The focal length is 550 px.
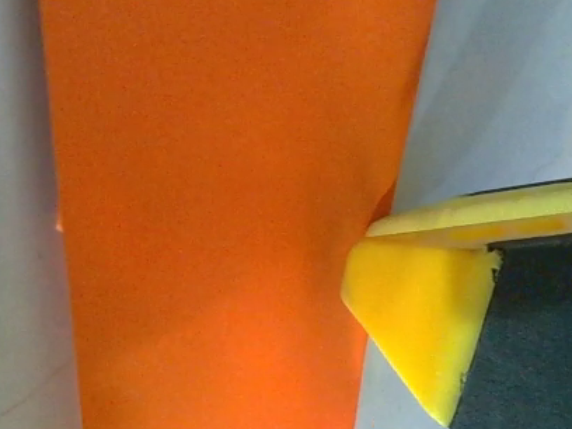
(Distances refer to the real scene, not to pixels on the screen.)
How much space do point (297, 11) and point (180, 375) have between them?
2.90 inches

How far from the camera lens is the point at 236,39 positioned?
9.6 cm

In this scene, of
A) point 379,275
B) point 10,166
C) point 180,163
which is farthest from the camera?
point 379,275

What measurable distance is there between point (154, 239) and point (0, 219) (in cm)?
2.7

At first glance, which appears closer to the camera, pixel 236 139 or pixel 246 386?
pixel 236 139

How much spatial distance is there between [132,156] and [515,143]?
168mm

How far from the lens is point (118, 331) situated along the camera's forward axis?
0.09 m

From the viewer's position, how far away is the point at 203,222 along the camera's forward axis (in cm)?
10.2

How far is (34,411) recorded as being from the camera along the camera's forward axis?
86mm

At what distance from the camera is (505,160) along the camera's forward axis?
211 mm

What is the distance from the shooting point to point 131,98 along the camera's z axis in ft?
0.28

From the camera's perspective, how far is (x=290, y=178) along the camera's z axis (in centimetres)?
11.8

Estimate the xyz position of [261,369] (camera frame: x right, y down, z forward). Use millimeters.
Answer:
(-6, 37, 130)

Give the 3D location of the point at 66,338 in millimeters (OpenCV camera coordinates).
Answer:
(-36, 20, 87)

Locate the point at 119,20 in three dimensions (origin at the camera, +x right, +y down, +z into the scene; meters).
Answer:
(-0.024, -0.027, 0.079)

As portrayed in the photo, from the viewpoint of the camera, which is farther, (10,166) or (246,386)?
(246,386)

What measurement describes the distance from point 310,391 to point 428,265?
6.4 cm

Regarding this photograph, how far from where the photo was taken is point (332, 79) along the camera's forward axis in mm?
119

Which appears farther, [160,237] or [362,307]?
[362,307]

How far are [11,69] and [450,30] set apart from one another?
0.12 metres

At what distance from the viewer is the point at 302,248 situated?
0.13 meters

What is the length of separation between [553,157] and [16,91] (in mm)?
240

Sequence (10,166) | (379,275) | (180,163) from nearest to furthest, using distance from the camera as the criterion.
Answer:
(10,166), (180,163), (379,275)
